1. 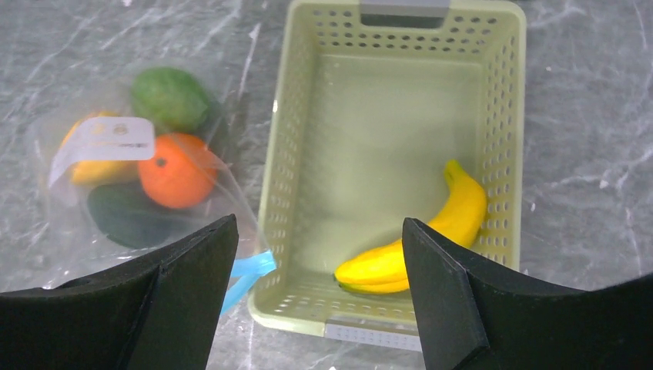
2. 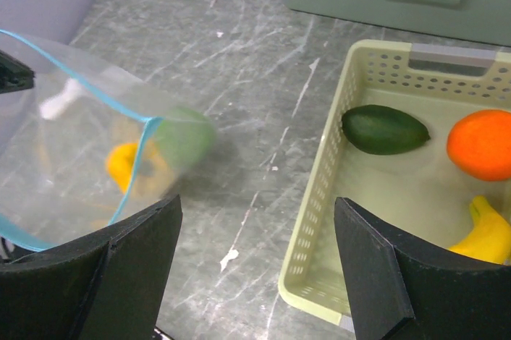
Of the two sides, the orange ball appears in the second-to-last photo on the left.
